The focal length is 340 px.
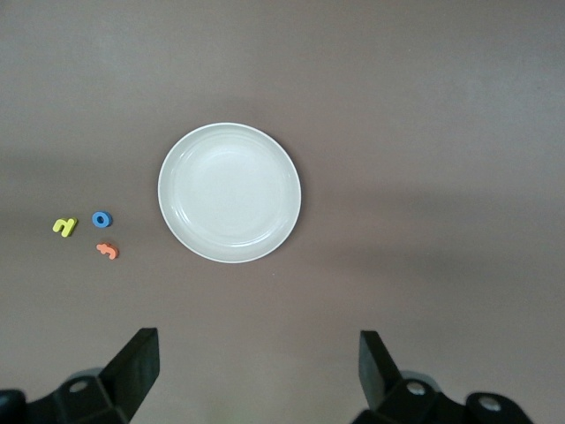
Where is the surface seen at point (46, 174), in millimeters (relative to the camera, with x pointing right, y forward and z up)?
(-349, 496, 57)

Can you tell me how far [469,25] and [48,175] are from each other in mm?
612

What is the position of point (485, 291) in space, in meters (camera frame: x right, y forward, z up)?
(0.312, 0.525, -0.122)

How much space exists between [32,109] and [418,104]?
20.88 inches

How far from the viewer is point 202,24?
1.429 ft

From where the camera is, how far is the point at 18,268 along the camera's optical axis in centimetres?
53.9

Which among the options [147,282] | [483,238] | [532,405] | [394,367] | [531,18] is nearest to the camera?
[394,367]

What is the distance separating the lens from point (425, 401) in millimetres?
98

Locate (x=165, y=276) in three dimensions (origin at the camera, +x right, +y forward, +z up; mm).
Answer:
(-187, 536, -100)

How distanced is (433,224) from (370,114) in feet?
0.608

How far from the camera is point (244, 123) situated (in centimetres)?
46.7

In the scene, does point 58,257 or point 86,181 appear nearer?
point 86,181

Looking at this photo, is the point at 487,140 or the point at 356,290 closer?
the point at 487,140

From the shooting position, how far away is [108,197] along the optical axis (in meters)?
0.503

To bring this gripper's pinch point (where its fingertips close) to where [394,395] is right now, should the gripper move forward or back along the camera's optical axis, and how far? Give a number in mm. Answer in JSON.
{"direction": "back", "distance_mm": 61}

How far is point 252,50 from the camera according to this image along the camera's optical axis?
44.2 centimetres

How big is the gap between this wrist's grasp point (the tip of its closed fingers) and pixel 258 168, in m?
0.336

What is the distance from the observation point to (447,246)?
50.7 cm

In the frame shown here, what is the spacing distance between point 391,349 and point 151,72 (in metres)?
0.552

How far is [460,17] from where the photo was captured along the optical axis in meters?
0.426

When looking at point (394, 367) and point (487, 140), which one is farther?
point (487, 140)

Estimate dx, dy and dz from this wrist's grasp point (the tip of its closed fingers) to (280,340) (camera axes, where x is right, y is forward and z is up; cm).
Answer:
(0.4, 39.7, -14.9)

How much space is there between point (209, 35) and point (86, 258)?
1.244ft

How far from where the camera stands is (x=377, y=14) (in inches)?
16.84

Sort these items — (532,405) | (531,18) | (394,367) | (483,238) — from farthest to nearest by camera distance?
1. (532,405)
2. (483,238)
3. (531,18)
4. (394,367)

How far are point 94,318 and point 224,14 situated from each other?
0.505 m

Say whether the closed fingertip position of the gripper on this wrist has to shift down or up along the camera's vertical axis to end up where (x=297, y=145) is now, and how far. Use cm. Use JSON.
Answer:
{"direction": "up", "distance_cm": 15.4}
